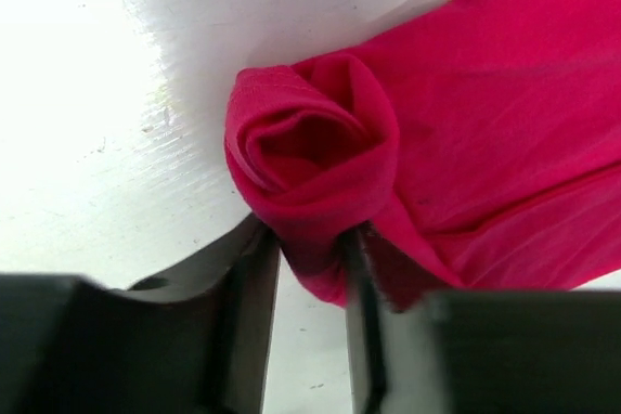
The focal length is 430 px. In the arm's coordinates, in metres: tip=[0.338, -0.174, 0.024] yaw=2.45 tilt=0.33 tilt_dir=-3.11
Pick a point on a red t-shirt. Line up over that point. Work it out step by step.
Red t-shirt: pixel (471, 133)
Going straight down, the gripper lands at: (312, 207)
Gap right in the picture ~ 0.063 m
Gap up in the picture ~ 0.017 m
Picture right, in the arm's axes = (cos(yaw), sin(yaw)) = (cos(2.45), sin(2.45)) = (-0.770, 0.638)
Picture up, in the arm's axes = (-sin(yaw), cos(yaw)) = (-0.638, -0.770)
Move = gap right * picture right + gap up * picture up = 0.063 * (-0.770, 0.638) + 0.017 * (-0.638, -0.770) = (-0.059, 0.027) m
Target = tip + move = (0.338, -0.174) + (-0.059, 0.027) = (0.279, -0.147) m
Distance to move = sqrt((-0.059)**2 + 0.027**2) = 0.065 m
Already lined up (within 0.02 m)? 0.065 >= 0.02, so no
